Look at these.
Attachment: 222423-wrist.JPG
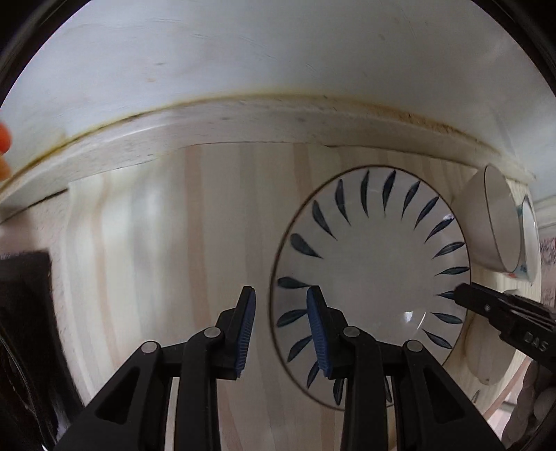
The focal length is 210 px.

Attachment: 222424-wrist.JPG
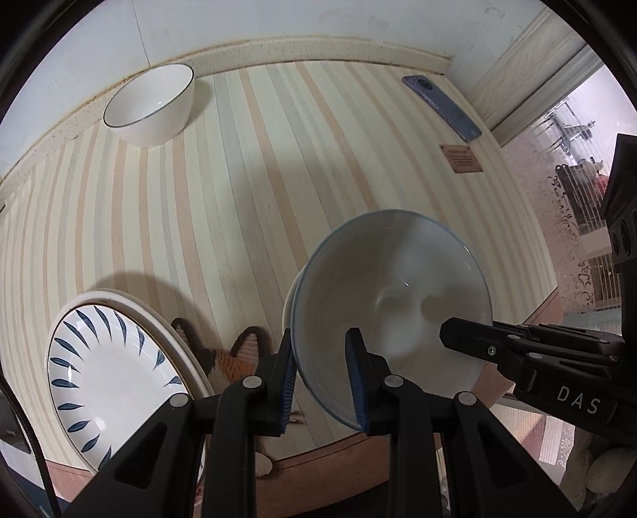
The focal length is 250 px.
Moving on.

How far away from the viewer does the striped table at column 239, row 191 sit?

About 21.5 cm from the camera.

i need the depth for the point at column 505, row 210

It's about 28.5 cm away.

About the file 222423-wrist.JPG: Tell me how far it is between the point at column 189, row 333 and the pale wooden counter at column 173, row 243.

My estimate is 6.2 cm.

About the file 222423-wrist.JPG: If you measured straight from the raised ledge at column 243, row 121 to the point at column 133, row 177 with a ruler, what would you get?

Roughly 9.5 cm.

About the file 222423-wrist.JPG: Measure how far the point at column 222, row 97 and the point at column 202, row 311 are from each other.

Roughly 13.9 cm in a straight line.

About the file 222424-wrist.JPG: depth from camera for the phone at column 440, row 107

The phone at column 440, row 107 sits about 30.0 cm away.

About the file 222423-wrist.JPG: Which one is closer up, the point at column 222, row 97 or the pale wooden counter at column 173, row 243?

The nearer one is the point at column 222, row 97.

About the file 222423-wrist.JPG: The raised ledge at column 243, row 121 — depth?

12.5 cm from the camera.

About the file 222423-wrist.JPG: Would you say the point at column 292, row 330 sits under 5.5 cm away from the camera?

no

